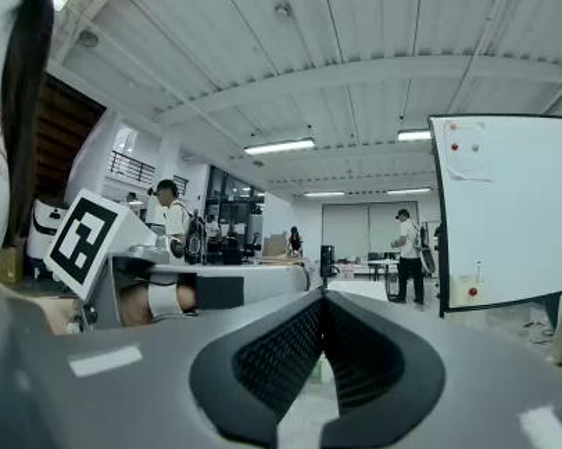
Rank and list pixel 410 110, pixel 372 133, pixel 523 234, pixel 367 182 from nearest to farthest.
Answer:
1. pixel 523 234
2. pixel 410 110
3. pixel 372 133
4. pixel 367 182

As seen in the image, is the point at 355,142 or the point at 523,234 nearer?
the point at 523,234

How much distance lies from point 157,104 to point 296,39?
1915 millimetres

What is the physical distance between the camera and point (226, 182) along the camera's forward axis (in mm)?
3864

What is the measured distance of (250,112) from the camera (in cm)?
231.5

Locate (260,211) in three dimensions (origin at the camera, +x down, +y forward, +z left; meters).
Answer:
(-0.237, 3.887, 0.383)

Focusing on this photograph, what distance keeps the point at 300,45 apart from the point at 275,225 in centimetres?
308.7

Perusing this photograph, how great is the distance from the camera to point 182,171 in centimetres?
391.1

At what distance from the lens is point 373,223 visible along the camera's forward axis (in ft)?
10.991

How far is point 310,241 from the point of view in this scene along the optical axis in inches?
152.51

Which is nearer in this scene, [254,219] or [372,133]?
[372,133]

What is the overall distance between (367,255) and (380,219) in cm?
68.7

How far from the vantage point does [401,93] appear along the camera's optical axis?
5.223 feet

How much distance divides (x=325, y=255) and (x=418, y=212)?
5.931 ft

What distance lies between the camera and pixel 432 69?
108.3 cm

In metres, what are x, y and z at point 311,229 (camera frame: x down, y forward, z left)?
(0.095, 3.845, -0.554)

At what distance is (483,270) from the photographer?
1.680 feet

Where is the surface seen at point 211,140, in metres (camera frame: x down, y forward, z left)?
(-1.242, 3.062, 1.094)

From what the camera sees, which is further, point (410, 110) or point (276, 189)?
point (276, 189)

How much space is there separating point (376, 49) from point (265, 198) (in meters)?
3.198

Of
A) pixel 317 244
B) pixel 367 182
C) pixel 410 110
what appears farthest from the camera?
pixel 317 244

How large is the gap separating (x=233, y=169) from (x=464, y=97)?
3.390 meters

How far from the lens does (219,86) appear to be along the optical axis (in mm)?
1913
